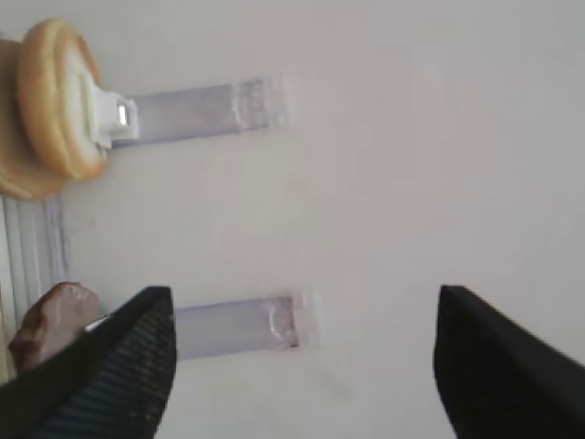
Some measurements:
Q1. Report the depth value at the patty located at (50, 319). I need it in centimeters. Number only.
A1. 28.0

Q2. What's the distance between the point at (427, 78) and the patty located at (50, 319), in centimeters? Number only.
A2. 27.1

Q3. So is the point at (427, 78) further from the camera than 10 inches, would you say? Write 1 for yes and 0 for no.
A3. 1

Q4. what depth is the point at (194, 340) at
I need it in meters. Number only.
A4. 0.354

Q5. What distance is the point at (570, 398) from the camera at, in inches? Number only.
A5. 2.8

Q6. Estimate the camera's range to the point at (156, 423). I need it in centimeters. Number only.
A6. 11.2

